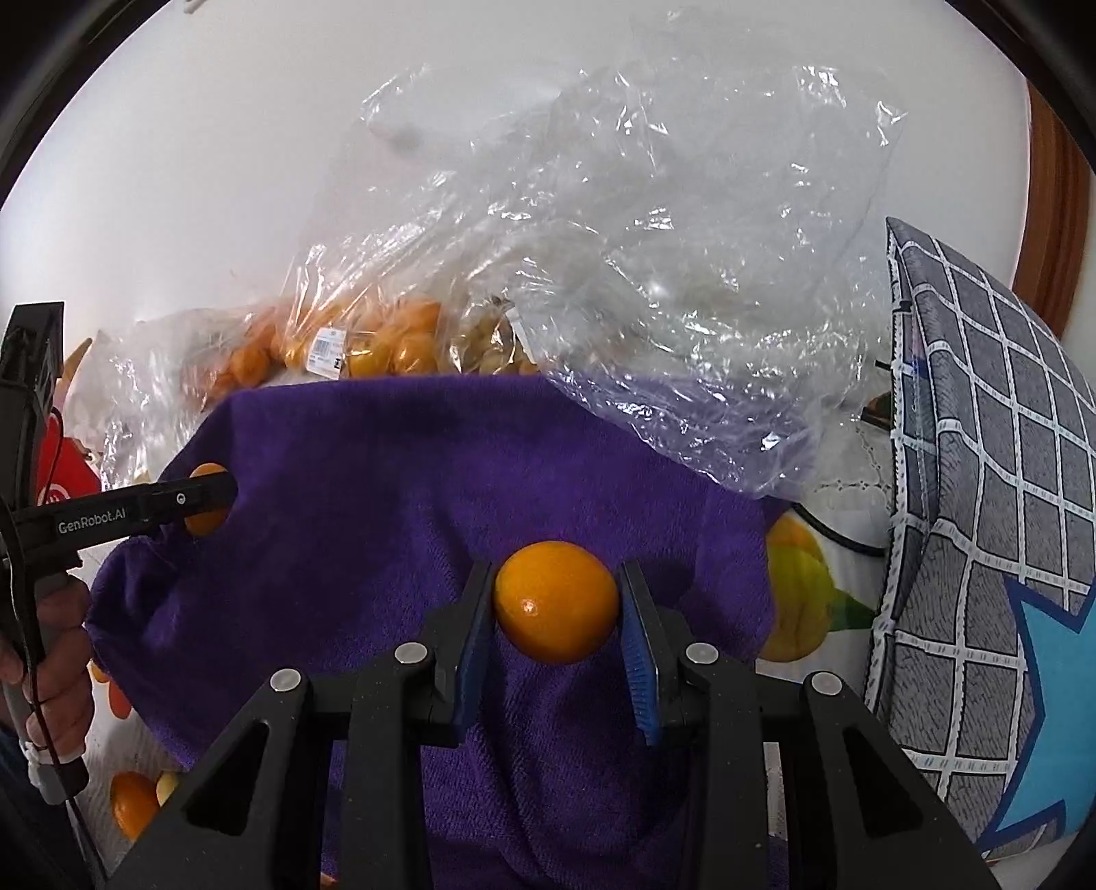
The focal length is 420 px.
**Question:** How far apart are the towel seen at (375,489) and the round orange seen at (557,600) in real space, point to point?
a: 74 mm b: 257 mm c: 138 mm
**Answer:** c: 138 mm

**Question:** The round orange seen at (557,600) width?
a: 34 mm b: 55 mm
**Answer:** a: 34 mm

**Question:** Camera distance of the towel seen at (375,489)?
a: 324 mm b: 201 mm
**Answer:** b: 201 mm

